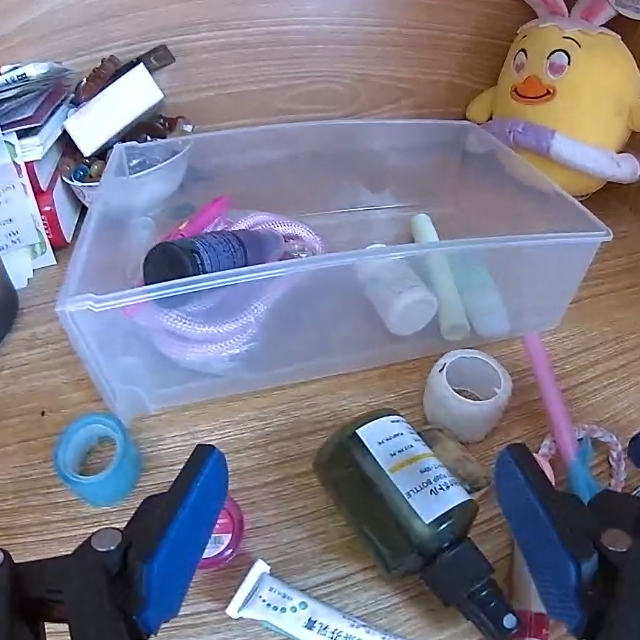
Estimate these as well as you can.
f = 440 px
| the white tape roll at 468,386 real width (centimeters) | 3.7 |
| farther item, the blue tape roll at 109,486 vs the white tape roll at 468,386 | white tape roll |
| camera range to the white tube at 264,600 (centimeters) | 13.2 |
